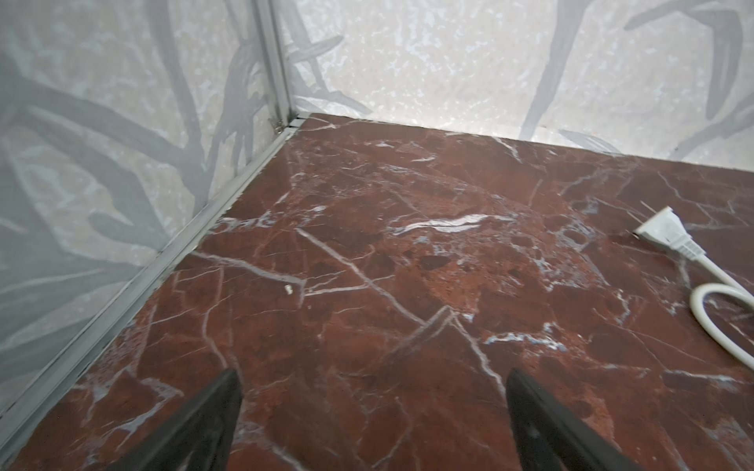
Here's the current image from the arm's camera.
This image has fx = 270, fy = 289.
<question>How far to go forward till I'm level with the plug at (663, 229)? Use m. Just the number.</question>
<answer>0.150</answer>
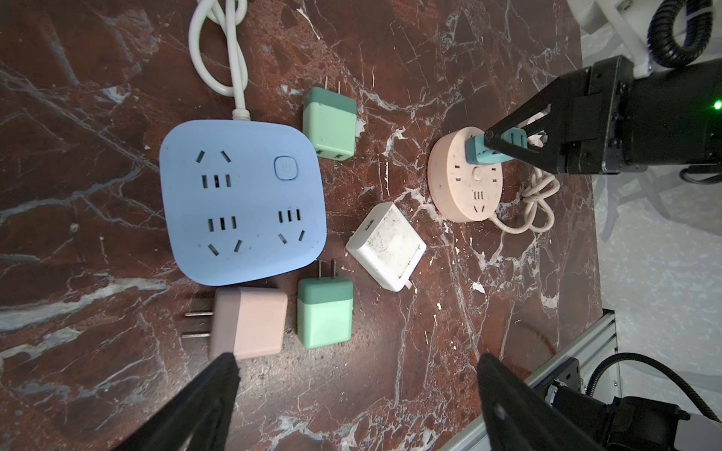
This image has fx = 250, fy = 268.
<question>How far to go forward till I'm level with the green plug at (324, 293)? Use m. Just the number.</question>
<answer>0.092</answer>
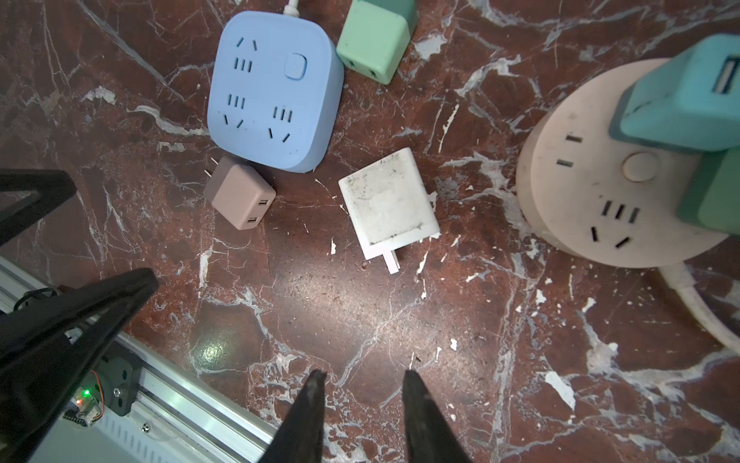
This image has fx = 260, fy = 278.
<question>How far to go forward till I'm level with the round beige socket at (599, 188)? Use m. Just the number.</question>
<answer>0.074</answer>
